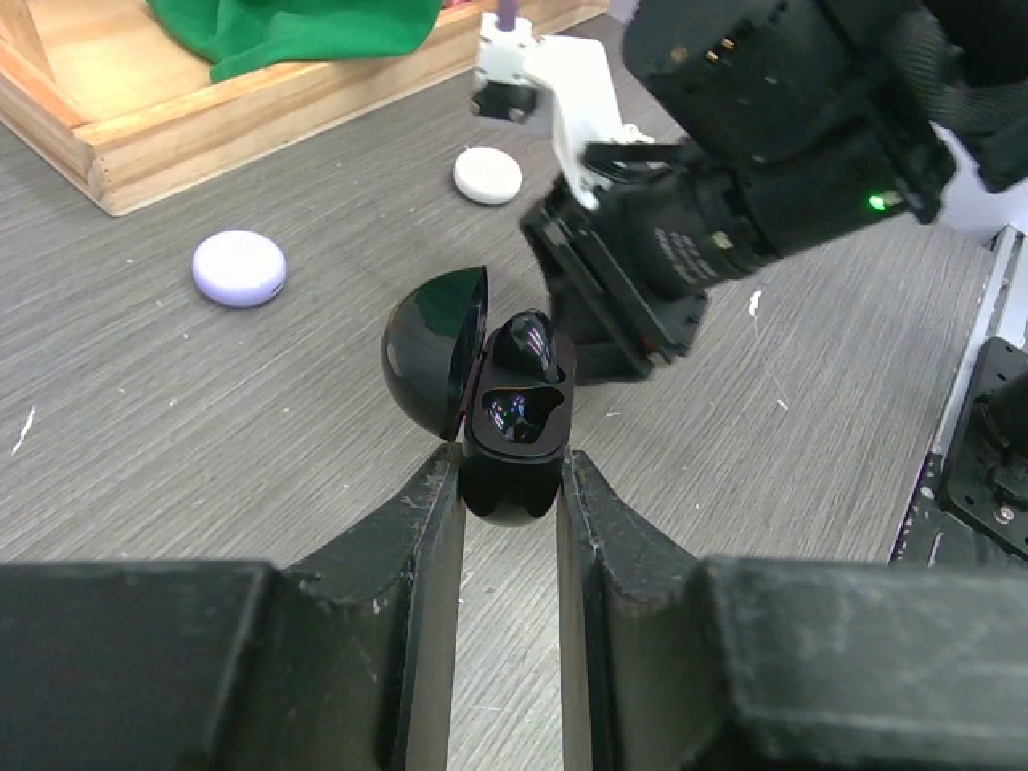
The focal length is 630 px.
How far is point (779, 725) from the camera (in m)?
0.03
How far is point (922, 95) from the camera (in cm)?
19.0
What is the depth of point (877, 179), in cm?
20.9
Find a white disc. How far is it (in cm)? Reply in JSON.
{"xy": [236, 265], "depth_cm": 34.3}
